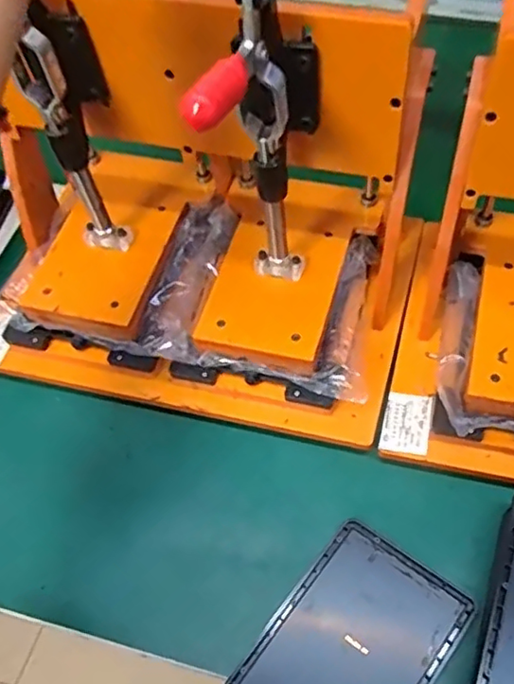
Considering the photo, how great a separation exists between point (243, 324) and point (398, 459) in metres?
0.171

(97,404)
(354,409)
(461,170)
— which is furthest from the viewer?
(97,404)

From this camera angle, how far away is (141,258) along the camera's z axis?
56.2 centimetres

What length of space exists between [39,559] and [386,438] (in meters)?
0.363

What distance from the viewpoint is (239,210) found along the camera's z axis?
580 millimetres

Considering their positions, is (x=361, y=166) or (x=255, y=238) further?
(x=255, y=238)

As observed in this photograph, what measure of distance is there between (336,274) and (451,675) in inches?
13.11

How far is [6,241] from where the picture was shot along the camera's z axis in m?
0.692

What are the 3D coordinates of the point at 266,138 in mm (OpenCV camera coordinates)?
(8, -132, 429)

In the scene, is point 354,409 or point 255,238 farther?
point 255,238

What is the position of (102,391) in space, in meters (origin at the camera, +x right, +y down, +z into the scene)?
(-0.137, 0.048, 0.543)

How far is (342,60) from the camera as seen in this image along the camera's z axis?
407 millimetres

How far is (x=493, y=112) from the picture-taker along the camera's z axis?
0.406m

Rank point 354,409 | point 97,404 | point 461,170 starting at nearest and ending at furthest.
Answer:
point 461,170, point 354,409, point 97,404

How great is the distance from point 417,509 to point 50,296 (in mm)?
364

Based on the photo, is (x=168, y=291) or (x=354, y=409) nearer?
(x=354, y=409)

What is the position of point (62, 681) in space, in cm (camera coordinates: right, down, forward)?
(-36.9, 64.2, 105.5)

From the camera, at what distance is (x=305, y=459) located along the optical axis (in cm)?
49.7

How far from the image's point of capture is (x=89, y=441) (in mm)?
555

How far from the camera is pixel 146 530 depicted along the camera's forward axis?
0.546 meters

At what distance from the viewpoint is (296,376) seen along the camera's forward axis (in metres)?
0.491

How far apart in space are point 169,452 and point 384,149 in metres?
0.303

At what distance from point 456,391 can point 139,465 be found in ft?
0.940
